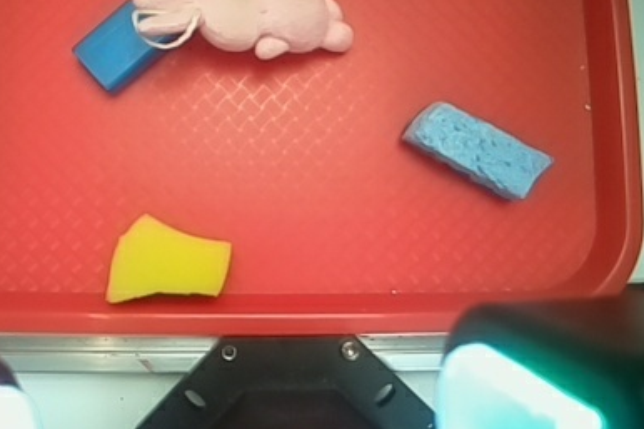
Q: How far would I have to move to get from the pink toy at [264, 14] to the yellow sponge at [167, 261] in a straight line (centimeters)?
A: Best guess: 12.5 cm.
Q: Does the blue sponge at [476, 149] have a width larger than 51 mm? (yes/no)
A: No.
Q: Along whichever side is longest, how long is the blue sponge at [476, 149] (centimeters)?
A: Looks like 7.0 cm.
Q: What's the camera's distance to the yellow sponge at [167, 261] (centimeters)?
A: Close to 26.2 cm.
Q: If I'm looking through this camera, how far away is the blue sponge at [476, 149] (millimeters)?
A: That's 272 mm.
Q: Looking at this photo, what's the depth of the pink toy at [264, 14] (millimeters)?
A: It's about 257 mm away.
